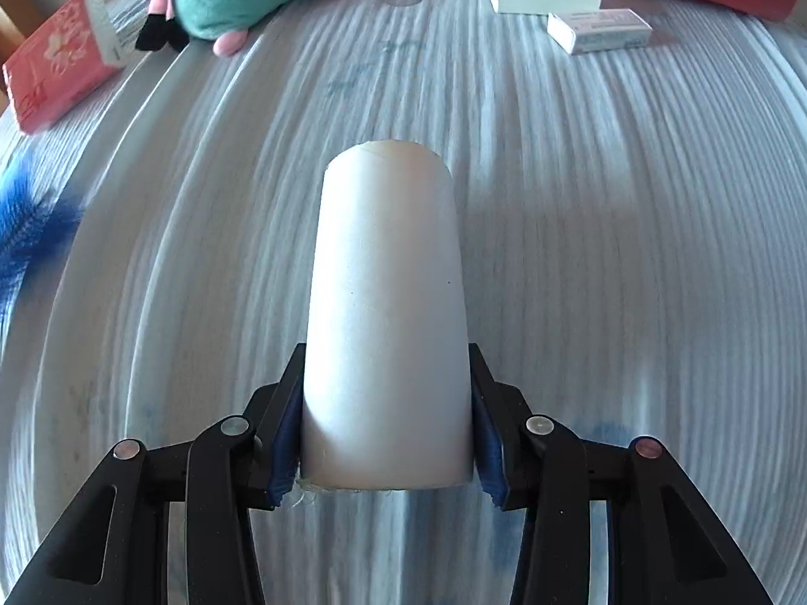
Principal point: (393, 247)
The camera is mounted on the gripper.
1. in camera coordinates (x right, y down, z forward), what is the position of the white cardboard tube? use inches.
[0.0, 1.1, 3.2]
